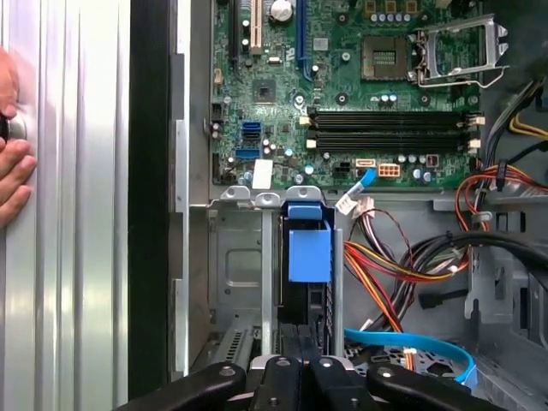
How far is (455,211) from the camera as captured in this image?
316 mm

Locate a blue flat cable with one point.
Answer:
(411,345)

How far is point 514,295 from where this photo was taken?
0.308 meters

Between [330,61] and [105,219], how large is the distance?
0.868 ft

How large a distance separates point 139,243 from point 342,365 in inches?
4.02

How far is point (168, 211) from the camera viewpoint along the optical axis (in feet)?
0.518

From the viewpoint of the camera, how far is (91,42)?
13.16 inches

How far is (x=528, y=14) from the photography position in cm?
25.7

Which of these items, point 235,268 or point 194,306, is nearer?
point 194,306

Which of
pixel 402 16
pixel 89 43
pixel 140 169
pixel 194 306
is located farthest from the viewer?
pixel 89 43

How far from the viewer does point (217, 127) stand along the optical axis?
0.301 meters

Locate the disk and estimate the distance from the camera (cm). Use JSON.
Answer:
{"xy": [301, 312], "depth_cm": 17.4}

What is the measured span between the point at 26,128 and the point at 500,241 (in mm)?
434

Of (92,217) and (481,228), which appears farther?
(92,217)

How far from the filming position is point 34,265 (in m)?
0.335

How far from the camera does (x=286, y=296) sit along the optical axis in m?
0.174

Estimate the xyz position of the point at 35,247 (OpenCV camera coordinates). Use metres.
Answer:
(-0.238, 0.038, 0.334)

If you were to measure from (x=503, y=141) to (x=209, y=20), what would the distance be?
0.296 metres

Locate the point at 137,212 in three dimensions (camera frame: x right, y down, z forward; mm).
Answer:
(-63, 1, 156)
